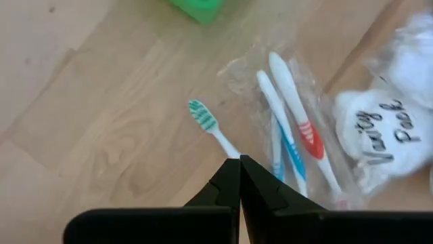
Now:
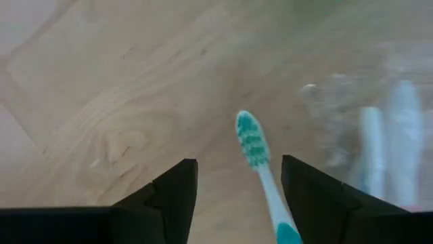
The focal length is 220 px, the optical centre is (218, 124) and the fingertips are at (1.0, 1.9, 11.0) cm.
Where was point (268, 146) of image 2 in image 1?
[213, 115]
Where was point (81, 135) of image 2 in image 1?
[86, 153]
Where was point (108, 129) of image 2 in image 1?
[105, 142]
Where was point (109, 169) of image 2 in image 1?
[112, 172]
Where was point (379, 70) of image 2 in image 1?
[255, 49]
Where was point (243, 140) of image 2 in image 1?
[196, 115]
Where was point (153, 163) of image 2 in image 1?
[143, 156]
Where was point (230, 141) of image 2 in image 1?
[189, 121]
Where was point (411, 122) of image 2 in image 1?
[282, 68]
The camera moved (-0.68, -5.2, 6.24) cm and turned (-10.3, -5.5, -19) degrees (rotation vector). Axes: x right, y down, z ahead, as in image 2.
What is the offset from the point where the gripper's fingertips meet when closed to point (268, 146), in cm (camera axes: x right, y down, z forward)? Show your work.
Same point in image 1: (213, 115)
Lens distortion: small
Without the rotation = (213, 115) rotated by (10.3, 5.5, 19) degrees = (244, 78)
Disparity in y = 78 - 146 = -68 px
Pixels from centre = 78 - 124 = -46 px
Depth = (focal length * move down - pixels from centre * move ahead) / disparity = (220 * (-5.2) - (-46) * 6.24) / (-68) = (-1144 - (-287.04)) / (-68) = -856.96 / (-68) = 12.6 cm
Right of the camera = (x - centre x) * depth / focal length = (268 - 218) * 12.6 / 220 = 2.9 cm
Down from the camera = (y - centre y) * depth / focal length = (146 - 124) * 12.6 / 220 = 1.3 cm
From the fingertips = (right, down, depth) - fingertips = (2.9, 1.3, 12.6) - (1.0, 1.9, 11.0) = (1.9, -0.6, 1.6) cm
Between the fingers? no
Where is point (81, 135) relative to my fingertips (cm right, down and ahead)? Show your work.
Same point in image 1: (86, 153)
Lens distortion: small
Without the rotation = (86, 153) rotated by (10.3, 5.5, 19) degrees = (116, 74)
Disparity in y = 74 - 135 = -61 px
Pixels from centre = 74 - 124 = -50 px
Depth = (focal length * move down - pixels from centre * move ahead) / disparity = (220 * (-5.2) - (-50) * 6.24) / (-61) = (-1144 - (-312)) / (-61) = -832 / (-61) = 13.6 cm
Right of the camera = (x - centre x) * depth / focal length = (81 - 218) * 13.6 / 220 = -8.5 cm
Down from the camera = (y - centre y) * depth / focal length = (135 - 124) * 13.6 / 220 = 0.7 cm
From the fingertips = (right, down, depth) - fingertips = (-8.5, 0.7, 13.6) - (1.0, 1.9, 11.0) = (-9.5, -1.2, 2.6) cm
Between the fingers? no
